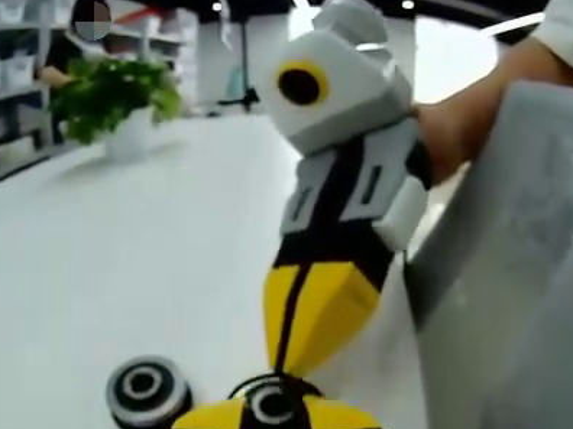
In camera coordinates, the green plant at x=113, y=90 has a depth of 602 mm.
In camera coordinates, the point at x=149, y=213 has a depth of 366 mm.
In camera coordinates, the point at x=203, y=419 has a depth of 80 mm.
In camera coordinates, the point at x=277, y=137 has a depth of 885 mm.
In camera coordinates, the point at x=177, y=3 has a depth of 3542 mm.
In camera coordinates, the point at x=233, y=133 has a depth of 993 mm.
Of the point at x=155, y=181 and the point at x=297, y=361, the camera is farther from the point at x=155, y=181.
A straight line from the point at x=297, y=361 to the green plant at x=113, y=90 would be 734 mm long.
